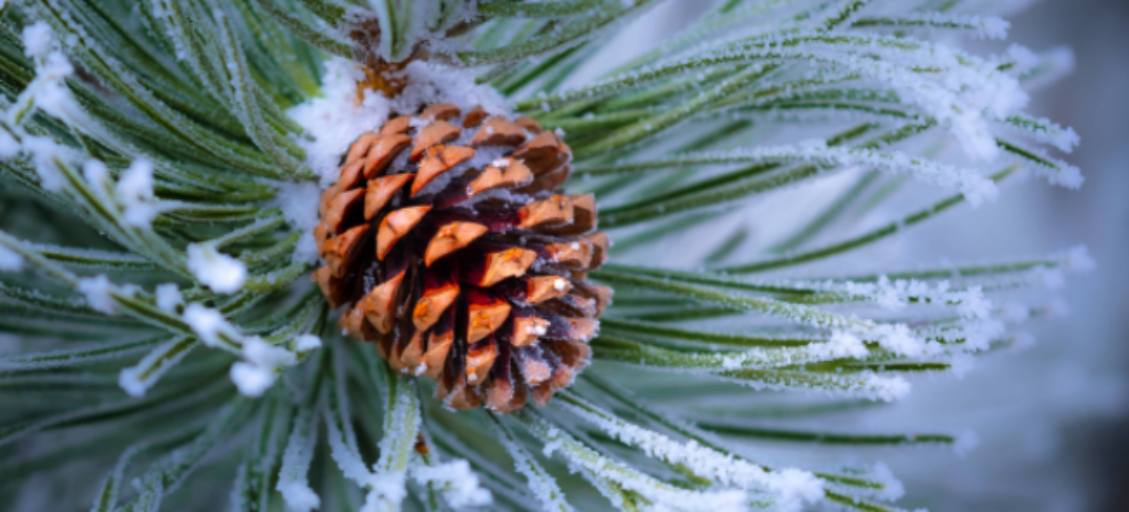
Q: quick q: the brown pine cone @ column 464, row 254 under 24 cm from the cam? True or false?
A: True
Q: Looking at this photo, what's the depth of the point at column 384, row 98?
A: That's 20 cm.
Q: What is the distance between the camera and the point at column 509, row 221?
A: It's roughly 19 cm from the lens.
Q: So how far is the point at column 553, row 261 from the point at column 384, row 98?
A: Close to 5 cm.
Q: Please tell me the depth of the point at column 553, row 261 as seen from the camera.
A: Estimated at 18 cm.
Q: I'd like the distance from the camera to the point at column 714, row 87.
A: The camera is 20 cm from the point at column 714, row 87.
